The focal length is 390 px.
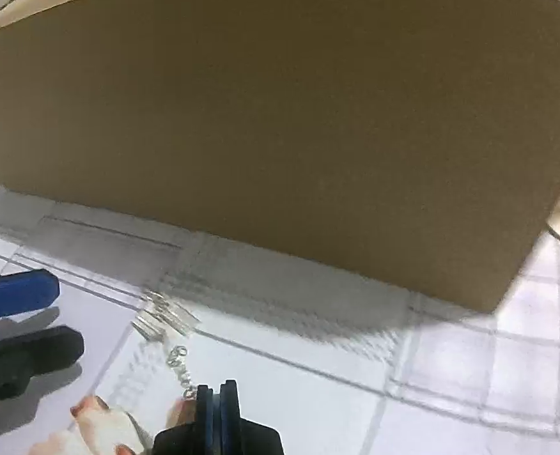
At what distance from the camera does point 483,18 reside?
0.220ft

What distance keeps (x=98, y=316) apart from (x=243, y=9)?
0.132 meters

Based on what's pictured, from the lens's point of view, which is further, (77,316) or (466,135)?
(77,316)

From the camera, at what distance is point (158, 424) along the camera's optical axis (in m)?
0.118

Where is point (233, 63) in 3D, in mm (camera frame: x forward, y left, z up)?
(102, 11, 46)

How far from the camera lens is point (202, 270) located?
0.162 metres

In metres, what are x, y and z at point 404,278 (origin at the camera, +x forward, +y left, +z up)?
(0.145, -0.048, -0.018)

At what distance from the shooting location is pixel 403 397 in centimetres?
11.9

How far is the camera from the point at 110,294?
0.159 meters

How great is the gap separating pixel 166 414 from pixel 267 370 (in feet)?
0.128

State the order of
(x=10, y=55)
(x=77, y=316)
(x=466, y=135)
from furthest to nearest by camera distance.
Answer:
(x=77, y=316), (x=10, y=55), (x=466, y=135)

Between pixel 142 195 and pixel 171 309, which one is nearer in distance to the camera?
pixel 171 309

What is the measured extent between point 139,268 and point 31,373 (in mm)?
75

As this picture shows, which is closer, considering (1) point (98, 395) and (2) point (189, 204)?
(1) point (98, 395)

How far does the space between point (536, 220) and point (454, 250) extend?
0.032m

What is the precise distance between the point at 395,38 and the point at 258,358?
110mm

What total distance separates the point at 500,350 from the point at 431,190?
6.7cm

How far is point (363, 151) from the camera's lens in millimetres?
110

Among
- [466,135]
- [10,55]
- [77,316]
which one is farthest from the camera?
[77,316]

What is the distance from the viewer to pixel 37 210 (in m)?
0.209

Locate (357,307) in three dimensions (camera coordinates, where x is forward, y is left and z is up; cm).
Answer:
(14.4, -2.9, -2.9)

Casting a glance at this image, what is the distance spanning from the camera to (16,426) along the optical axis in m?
0.117

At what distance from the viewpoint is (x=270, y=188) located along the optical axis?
0.138 metres
